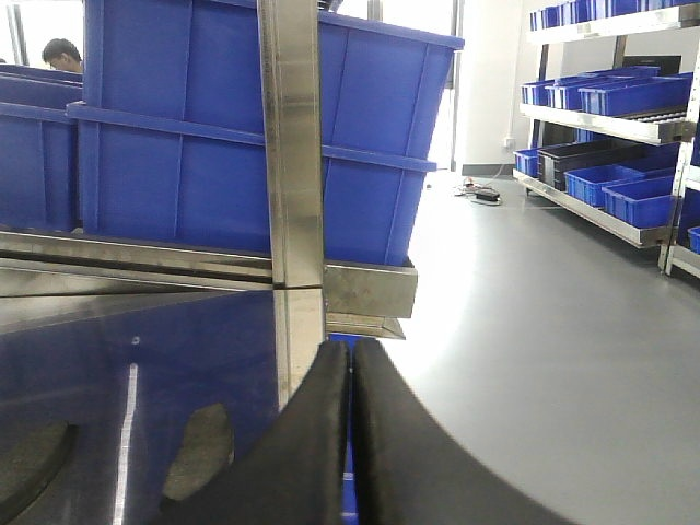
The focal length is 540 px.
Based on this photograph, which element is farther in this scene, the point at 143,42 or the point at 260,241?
the point at 260,241

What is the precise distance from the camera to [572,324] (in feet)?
8.049

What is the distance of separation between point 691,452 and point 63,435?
6.134ft

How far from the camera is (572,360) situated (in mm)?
2174

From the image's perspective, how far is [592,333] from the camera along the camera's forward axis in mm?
2378

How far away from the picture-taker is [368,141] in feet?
2.331

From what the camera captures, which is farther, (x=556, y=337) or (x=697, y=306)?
(x=697, y=306)

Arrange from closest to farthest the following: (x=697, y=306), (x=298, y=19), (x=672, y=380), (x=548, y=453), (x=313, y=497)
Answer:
(x=313, y=497), (x=298, y=19), (x=548, y=453), (x=672, y=380), (x=697, y=306)

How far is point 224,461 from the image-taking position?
0.347m

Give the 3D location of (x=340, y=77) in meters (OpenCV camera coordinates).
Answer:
(-0.011, -0.211, 0.676)

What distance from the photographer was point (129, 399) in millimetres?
432

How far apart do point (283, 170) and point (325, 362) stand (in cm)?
52.6

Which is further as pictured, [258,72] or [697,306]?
[697,306]

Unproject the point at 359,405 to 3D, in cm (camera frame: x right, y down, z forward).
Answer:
(0.2, 2.8, 9.5)

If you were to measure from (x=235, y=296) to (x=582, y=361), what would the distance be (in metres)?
1.906

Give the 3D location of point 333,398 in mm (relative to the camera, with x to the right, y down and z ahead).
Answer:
(-3, 26, 91)

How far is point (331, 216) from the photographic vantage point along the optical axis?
73.9 cm

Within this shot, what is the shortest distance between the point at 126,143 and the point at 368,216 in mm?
324

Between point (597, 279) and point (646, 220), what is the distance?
0.452 meters

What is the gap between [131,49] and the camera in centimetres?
65.0

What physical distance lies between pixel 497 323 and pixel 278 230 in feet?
6.622

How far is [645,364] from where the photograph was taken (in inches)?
84.37

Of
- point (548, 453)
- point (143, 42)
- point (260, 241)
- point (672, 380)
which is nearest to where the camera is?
point (143, 42)
